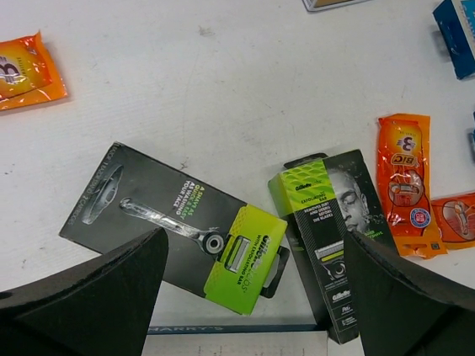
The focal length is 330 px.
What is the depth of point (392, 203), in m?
0.399
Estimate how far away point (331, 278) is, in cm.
32.7
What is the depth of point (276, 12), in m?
0.428
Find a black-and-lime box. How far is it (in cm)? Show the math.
Location: (225, 248)
Edge pixels: (86, 187), (281, 272)
Size in the image = sqrt((281 - 86)**2 + (272 - 187)**2) = 213 px
Physical size ~ 19.9 cm
Depth = focal length * physical size / size in the image = 330 * 19.9 / 213 = 30.8 cm
